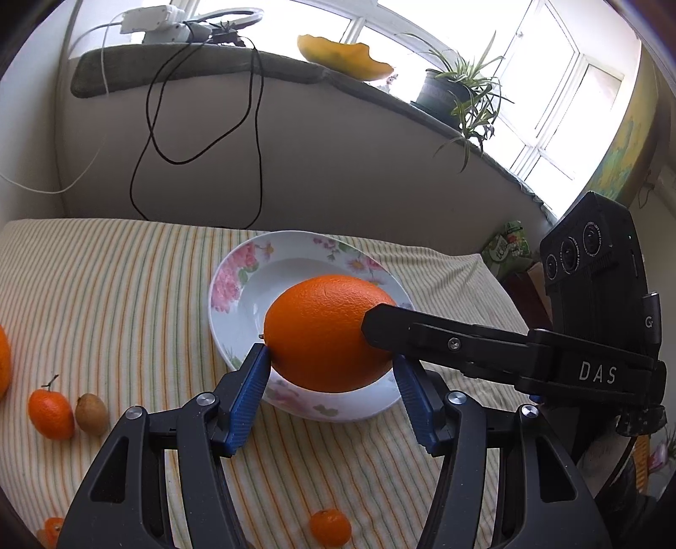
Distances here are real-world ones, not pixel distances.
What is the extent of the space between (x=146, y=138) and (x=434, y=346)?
45.5 cm

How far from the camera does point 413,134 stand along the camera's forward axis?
42.8 centimetres

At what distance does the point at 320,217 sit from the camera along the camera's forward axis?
0.531m

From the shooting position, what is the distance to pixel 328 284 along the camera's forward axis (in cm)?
12.7

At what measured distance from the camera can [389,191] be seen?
0.526m

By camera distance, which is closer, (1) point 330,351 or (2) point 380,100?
(1) point 330,351

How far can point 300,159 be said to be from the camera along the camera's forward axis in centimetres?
41.5

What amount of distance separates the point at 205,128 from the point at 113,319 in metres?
0.313

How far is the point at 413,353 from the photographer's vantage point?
92mm

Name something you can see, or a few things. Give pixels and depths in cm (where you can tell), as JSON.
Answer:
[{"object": "white flowered plate", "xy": [224, 287], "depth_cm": 18.1}, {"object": "small mandarin", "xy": [330, 528]}, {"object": "large orange", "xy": [325, 330], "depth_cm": 11.1}, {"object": "brown fruit", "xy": [91, 414]}]

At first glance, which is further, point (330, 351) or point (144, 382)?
point (144, 382)

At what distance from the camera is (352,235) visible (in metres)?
0.594

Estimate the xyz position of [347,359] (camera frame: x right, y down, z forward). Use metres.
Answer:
(0.006, 0.035, 0.111)

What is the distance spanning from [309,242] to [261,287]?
0.070 m

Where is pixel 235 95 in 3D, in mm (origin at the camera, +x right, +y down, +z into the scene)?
(-144, -274, 291)

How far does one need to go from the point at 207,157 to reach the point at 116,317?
1.015 ft

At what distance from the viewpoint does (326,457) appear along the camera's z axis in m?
0.149

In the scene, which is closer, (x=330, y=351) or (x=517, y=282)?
(x=330, y=351)
